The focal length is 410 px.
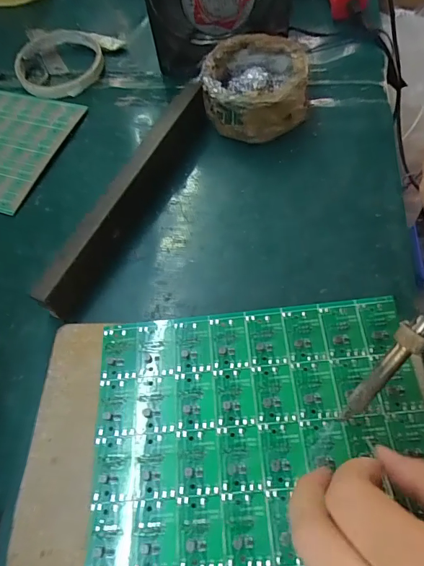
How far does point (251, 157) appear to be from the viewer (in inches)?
12.91

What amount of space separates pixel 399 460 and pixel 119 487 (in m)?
0.130

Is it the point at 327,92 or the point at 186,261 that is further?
the point at 327,92

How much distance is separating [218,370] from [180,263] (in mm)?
90

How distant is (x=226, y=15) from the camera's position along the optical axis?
0.344 meters

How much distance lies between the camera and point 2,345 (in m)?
0.267

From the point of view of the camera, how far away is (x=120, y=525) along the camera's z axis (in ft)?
0.628

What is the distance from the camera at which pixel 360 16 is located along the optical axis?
373 mm

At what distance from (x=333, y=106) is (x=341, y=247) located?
0.457 ft

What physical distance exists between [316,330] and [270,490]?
8.6 centimetres

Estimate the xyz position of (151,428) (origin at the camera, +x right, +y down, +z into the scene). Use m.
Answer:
(-0.031, 0.076, 0.213)

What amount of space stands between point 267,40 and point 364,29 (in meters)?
0.111

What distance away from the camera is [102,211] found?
273mm

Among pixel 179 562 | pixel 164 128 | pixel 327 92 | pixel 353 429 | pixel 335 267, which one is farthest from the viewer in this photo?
pixel 327 92

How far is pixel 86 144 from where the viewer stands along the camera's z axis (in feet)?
1.144

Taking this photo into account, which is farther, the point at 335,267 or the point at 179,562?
the point at 335,267

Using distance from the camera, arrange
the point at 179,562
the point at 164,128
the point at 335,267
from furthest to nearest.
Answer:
the point at 164,128, the point at 335,267, the point at 179,562

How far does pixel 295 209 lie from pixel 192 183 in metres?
0.082

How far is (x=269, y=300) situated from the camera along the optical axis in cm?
26.5

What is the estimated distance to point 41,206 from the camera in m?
0.322

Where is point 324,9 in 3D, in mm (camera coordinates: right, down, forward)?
(116, -283, 422)

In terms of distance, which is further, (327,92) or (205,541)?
(327,92)

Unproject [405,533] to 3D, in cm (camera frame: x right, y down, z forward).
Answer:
(5.9, 7.6, 12.5)
